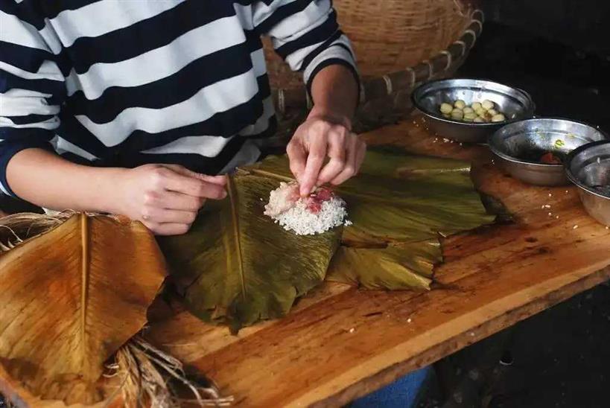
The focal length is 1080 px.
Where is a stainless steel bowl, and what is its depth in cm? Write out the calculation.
Position in the image: (471, 94)
Edge pixels: (414, 105), (533, 108)
Apparent span = √((533 - 414)² + (108 - 105)²) = 119 px
True span ≈ 16.7 cm
Depth = focal length · true span / apparent span = 1080 · 16.7 / 119 = 151.6 cm
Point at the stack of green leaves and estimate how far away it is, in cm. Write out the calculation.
Position in the image: (354, 254)
Edge pixels: (173, 276), (480, 198)
Apparent span = √((480 - 173)² + (276 - 198)²) = 317 px
True span ≈ 35.3 cm
Depth = focal length · true span / apparent span = 1080 · 35.3 / 317 = 120.3 cm
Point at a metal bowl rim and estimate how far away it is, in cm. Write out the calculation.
Position in the image: (471, 123)
Edge pixels: (411, 100), (533, 109)
Apparent span = √((533 - 411)² + (109 - 100)²) = 122 px
True span ≈ 16.8 cm
Depth = focal length · true span / apparent span = 1080 · 16.8 / 122 = 148.7 cm
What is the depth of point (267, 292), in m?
1.13
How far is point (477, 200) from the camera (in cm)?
127.9
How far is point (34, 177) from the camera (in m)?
1.22
